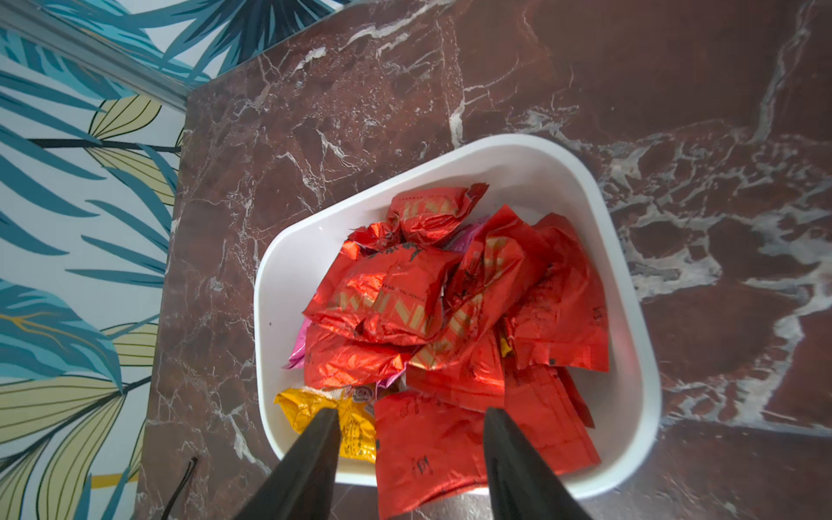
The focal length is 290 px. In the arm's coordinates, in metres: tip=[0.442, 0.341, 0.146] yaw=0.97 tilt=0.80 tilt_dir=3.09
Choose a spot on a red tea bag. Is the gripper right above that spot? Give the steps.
Red tea bag: pixel (428, 450)
Where the gripper would land: (467, 386)
Gap right in the picture ~ -0.019 m
Gap up in the picture ~ -0.029 m
Picture right, in the arm's axes = (cos(yaw), sin(yaw)) = (cos(0.97), sin(0.97)) = (0.565, 0.825)
Picture up, in the arm's axes = (-sin(yaw), cos(yaw)) = (-0.825, 0.565)
Move = gap right * picture right + gap up * picture up = -0.019 * (0.565, 0.825) + (-0.029) * (-0.825, 0.565) = (0.013, -0.032) m
New position = tip + move = (0.442, 0.341) + (0.013, -0.032) = (0.455, 0.309) m
Length of the move = sqrt(0.013**2 + (-0.032)**2) = 0.035 m
Lined up (within 0.02 m)? 0.035 >= 0.02, so no
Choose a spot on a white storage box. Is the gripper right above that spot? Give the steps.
White storage box: pixel (630, 314)
Where the gripper would land: (467, 386)
Gap right in the picture ~ 0.071 m
Gap up in the picture ~ 0.033 m
Picture right, in the arm's axes = (cos(yaw), sin(yaw)) = (cos(0.97), sin(0.97)) = (0.565, 0.825)
Picture up, in the arm's axes = (-sin(yaw), cos(yaw)) = (-0.825, 0.565)
Move = gap right * picture right + gap up * picture up = 0.071 * (0.565, 0.825) + 0.033 * (-0.825, 0.565) = (0.013, 0.077) m
New position = tip + move = (0.442, 0.341) + (0.013, 0.077) = (0.455, 0.418) m
Length of the move = sqrt(0.013**2 + 0.077**2) = 0.078 m
Lined up (within 0.02 m)? 0.078 >= 0.02, so no
